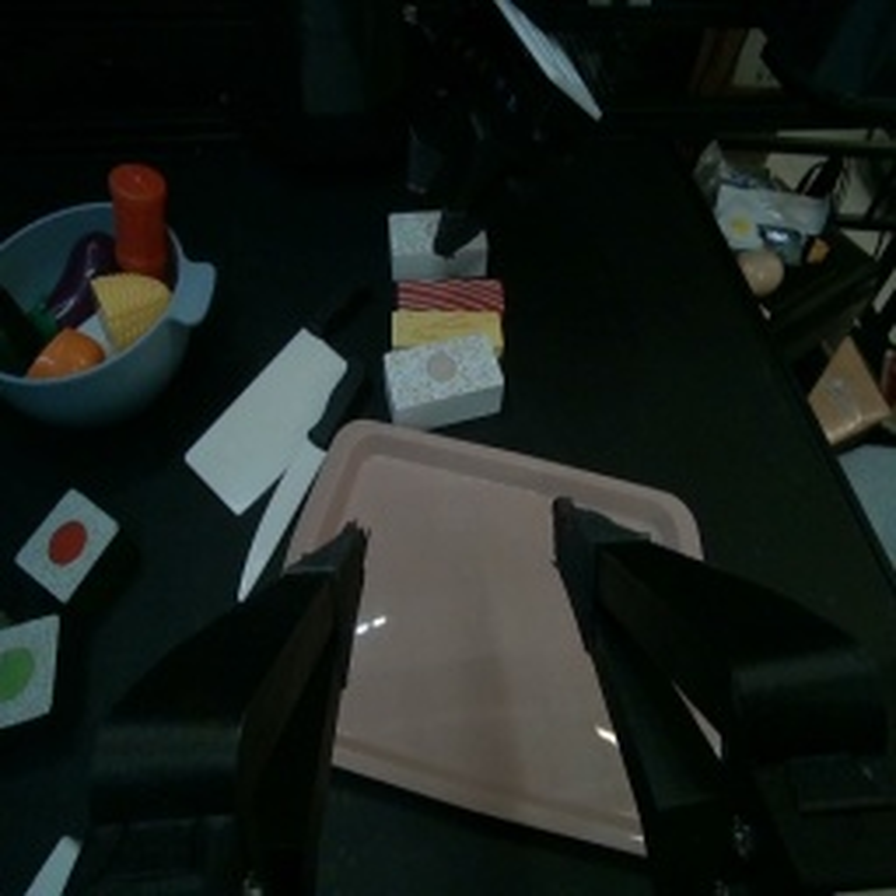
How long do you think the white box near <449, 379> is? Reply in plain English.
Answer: Roughly 0.072 metres at its longest.
